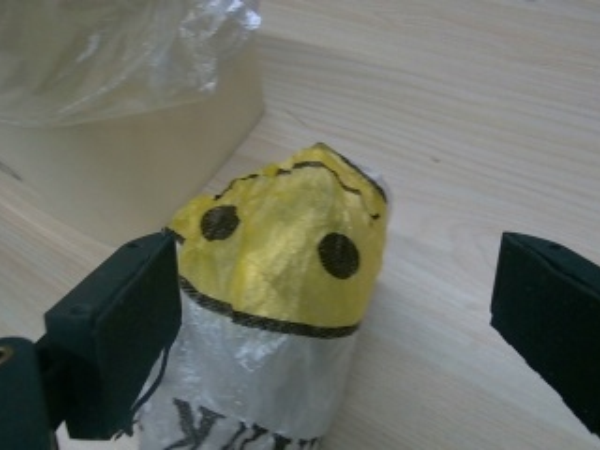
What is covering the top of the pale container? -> Clear, crinkled plastic
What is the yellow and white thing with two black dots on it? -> A crumpled plastic bag with a face printed on it
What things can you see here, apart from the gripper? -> A yellow and white plastic bag, a pale container with clear plastic over it, and a wood-grain surface
Need depth of the crumpled smiley-face bag at [278, 310] from the camera. Answer in a sentence. -> The camera is separated from the crumpled smiley-face bag at [278, 310] by 12.1 cm.
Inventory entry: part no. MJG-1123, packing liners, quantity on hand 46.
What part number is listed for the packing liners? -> MJG-1123
From this vantage point, how far off is the spot at [302, 98]? Answer in a sentence. -> Relative to the camera, the spot at [302, 98] sits at a depth of 27.5 cm.
Identify the one closer to the camera: the spot at [360, 160] or the spot at [325, 291]. Answer in a sentence. -> The nearer to the camera, of the spot at [360, 160] and the spot at [325, 291], is the spot at [325, 291].
